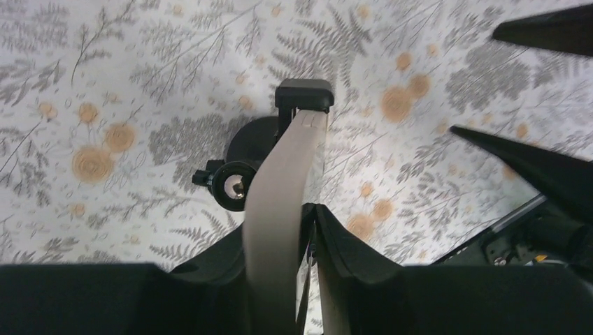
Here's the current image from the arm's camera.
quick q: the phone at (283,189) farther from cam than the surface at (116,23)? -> no
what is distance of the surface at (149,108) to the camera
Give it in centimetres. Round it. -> 33
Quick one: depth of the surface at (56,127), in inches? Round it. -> 12
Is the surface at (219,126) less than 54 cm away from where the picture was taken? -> yes
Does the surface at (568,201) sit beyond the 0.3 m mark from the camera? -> no
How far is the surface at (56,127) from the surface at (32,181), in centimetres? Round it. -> 6
